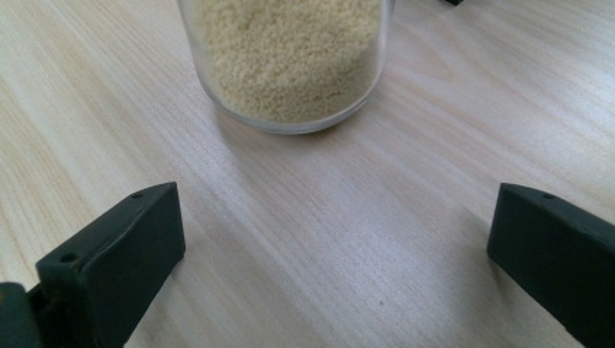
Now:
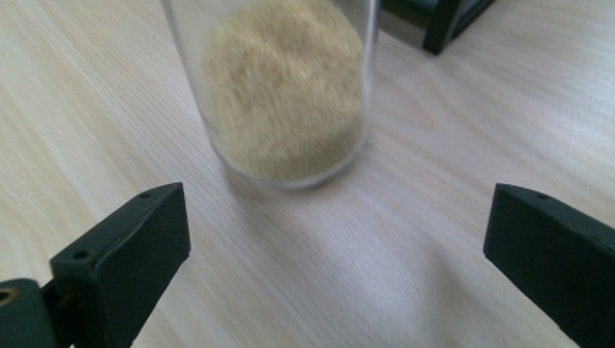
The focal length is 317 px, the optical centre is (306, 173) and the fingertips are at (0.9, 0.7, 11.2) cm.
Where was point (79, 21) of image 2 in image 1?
out of view
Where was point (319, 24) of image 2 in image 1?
out of view
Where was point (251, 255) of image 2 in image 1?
[244, 209]
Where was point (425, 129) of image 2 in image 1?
[443, 80]
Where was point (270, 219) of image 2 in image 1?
[267, 170]
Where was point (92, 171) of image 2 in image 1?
[61, 114]
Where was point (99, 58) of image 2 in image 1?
out of view
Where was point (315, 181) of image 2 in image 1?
[319, 128]
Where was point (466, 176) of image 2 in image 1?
[489, 129]
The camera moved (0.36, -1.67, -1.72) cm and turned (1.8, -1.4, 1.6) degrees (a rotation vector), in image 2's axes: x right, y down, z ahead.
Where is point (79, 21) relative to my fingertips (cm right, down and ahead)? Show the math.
Match in image 1: out of view, so can't triangulate
Depth by eye ≈ 20.8 cm
Right of the camera ≈ -15.2 cm
Down from the camera ≈ -10.2 cm
Offset = (right, down, depth) - fingertips = (-15.2, -10.2, 20.8) - (0.9, 0.7, 11.2) = (-16.1, -10.9, 9.6) cm
Is that point where the fingertips would close? no
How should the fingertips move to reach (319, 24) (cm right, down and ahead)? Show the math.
Match in image 1: out of view, so can't triangulate
Depth by eye ≈ 10.6 cm
Right of the camera = (x - centre x) * depth / focal length = (319 - 306) * 10.6 / 317 = 0.4 cm
Down from the camera = (y - centre y) * depth / focal length = (24 - 173) * 10.6 / 317 = -5.0 cm
Offset = (right, down, depth) - fingertips = (0.4, -5.0, 10.6) - (0.9, 0.7, 11.2) = (-0.5, -5.7, -0.6) cm
Is that point where the fingertips would close? no
